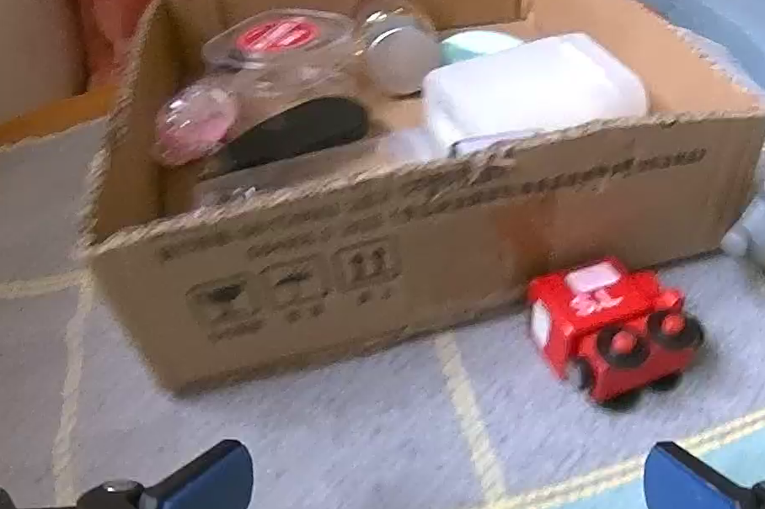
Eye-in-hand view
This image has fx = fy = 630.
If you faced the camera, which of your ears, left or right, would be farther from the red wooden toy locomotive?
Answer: Right
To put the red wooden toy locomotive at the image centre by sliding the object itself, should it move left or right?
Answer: Left
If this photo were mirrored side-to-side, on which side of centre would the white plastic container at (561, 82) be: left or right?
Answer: Left
